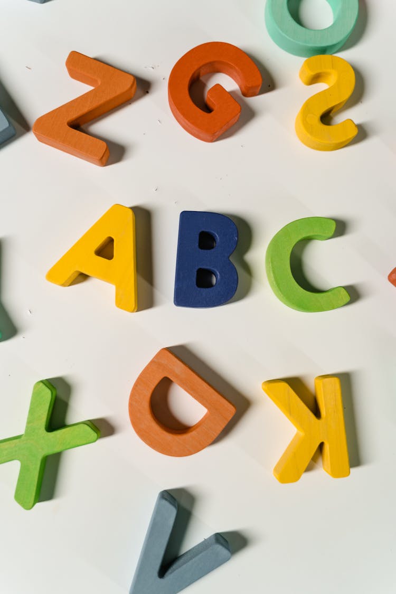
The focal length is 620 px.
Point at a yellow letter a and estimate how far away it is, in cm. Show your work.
Position in the image: (101, 264)
Opposite edges: (66, 286), (131, 210)
Size in the image = √((131 − 66)² + (286 − 210)²) = 100 px
Actual size ≈ 5.3 cm
Depth = focal length × actual size ÷ size in the image = 620 × 5.3 ÷ 100 = 32.9 cm
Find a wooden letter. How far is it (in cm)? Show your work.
Position in the image: (85, 109)
Opposite edges: (62, 150), (110, 66)
Size in the image = √((110 − 62)² + (150 − 66)²) = 97 px
Actual size ≈ 5.2 cm
Depth = focal length × actual size ÷ size in the image = 620 × 5.2 ÷ 97 = 33.2 cm
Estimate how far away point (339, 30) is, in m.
0.338
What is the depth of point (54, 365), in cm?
33.8
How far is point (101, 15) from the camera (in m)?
0.343
